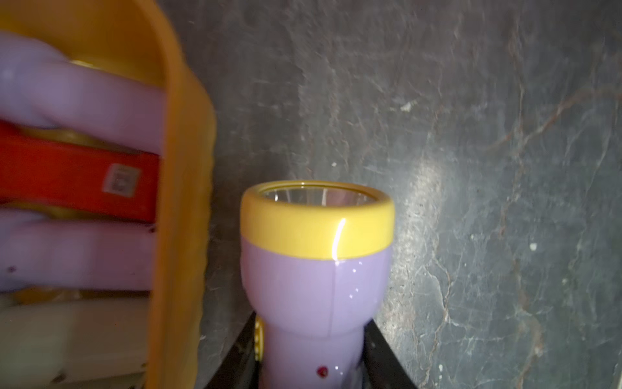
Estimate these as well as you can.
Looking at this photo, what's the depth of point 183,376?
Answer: 11.8 cm
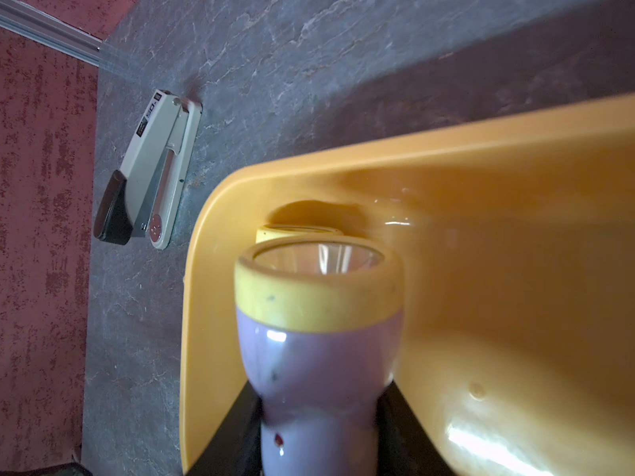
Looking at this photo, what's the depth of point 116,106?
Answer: 41.1 cm
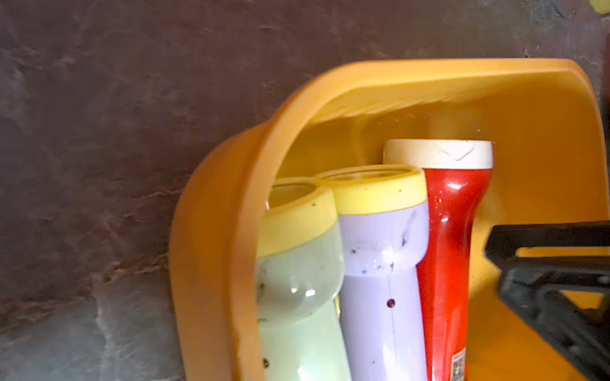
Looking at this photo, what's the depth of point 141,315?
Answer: 13.5 cm
